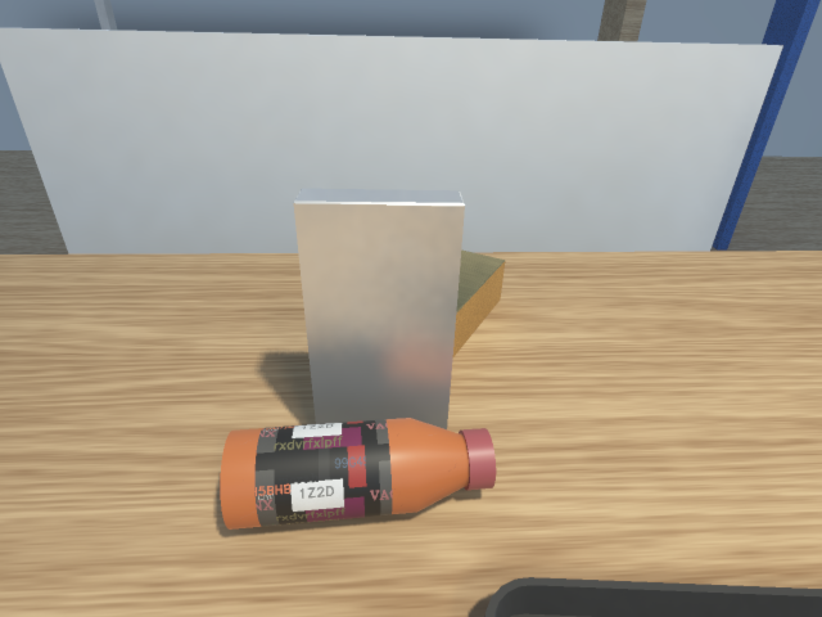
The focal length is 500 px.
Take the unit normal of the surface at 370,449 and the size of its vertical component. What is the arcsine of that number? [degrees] 69
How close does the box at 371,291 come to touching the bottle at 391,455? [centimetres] 1
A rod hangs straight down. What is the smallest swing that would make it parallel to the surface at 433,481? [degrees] 20
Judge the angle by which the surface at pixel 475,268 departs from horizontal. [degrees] 0
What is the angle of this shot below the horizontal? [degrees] 31
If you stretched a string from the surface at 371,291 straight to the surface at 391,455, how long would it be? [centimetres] 8
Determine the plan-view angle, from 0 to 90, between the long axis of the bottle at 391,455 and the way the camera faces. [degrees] 82
